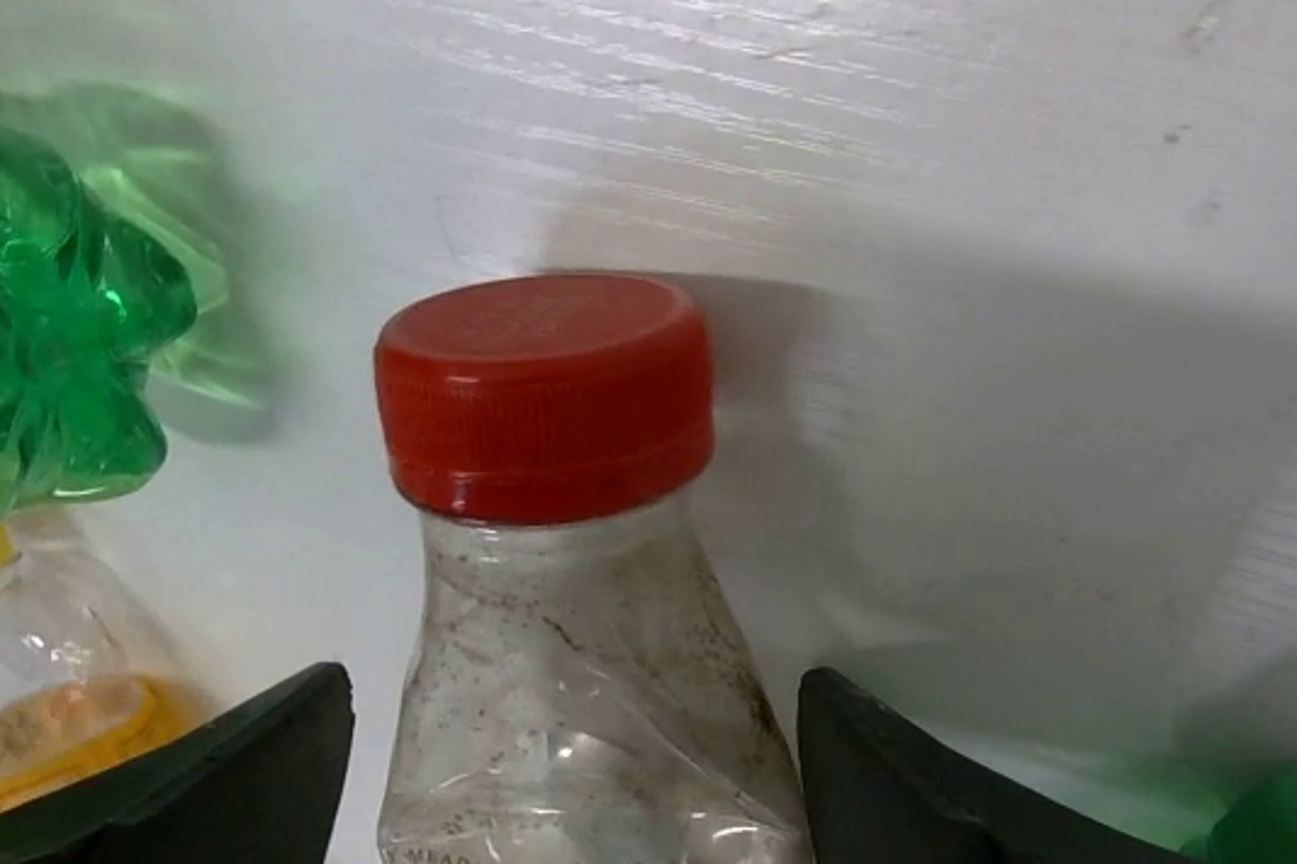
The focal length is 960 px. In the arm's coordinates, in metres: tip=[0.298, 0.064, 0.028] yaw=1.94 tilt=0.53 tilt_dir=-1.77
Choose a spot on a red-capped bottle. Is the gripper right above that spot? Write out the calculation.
Red-capped bottle: at (551, 402)
Going straight down, the gripper lands at: (570, 687)
Offset right in the image ≈ 0.011 m
Offset up in the image ≈ 0.058 m
Image right, in the arm's axes = (cos(yaw), sin(yaw)) = (cos(1.94), sin(1.94)) = (-0.361, 0.933)
Image up, in the arm's axes = (-sin(yaw), cos(yaw)) = (-0.933, -0.361)
Move = offset right * image right + offset up * image up = 0.011 * (-0.361, 0.933) + 0.058 * (-0.933, -0.361) = (-0.058, -0.011) m
Target = tip + move = (0.298, 0.064) + (-0.058, -0.011) = (0.240, 0.053) m
Distance to move = sqrt((-0.058)^2 + (-0.011)^2) = 0.059 m
Lined up (within 0.02 m)? 0.059 >= 0.02, so no
